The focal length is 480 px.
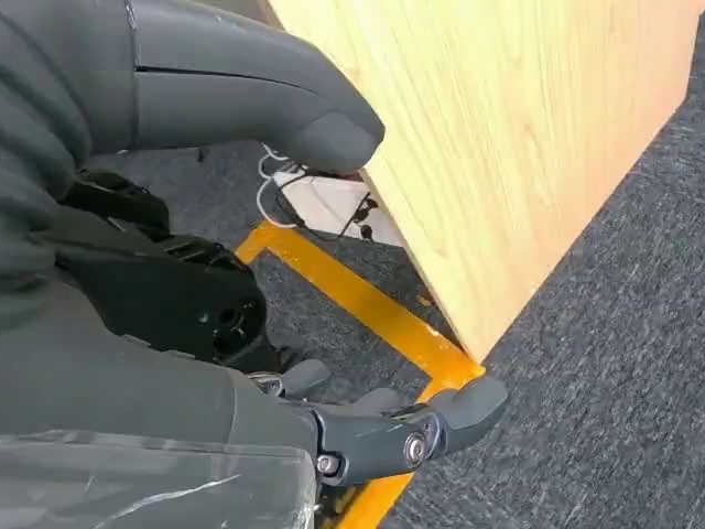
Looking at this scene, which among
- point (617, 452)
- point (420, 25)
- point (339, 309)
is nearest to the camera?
point (420, 25)

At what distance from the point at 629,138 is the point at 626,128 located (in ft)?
0.113

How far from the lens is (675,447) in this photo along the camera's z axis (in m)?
0.570

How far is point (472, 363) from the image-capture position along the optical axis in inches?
29.27

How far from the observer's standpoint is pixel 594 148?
0.665 m

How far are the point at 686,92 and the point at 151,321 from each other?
0.980 meters

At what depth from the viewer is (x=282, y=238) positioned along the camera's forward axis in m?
1.049

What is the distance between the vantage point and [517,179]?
0.564 m

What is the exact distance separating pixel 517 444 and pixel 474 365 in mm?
137

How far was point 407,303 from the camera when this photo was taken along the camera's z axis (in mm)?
855

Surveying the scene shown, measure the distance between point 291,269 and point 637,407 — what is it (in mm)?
663

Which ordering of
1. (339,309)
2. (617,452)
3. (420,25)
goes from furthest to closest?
(339,309), (617,452), (420,25)

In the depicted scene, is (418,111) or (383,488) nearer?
(418,111)

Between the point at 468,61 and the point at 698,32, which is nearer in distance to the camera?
the point at 468,61

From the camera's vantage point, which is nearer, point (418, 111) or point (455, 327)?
point (418, 111)

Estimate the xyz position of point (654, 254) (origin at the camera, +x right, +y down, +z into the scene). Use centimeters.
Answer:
(46.9, -1.6, 70.7)

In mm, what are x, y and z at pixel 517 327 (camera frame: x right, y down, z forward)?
(259, 100, 733)

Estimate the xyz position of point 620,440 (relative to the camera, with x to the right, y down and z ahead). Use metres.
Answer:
(0.351, 0.230, 0.598)

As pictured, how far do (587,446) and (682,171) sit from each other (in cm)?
49.1

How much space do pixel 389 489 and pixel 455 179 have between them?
1.522 ft

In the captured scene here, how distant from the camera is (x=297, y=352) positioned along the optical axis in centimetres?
89.2

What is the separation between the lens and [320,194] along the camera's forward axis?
3.070 ft

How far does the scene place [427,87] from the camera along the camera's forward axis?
0.401m
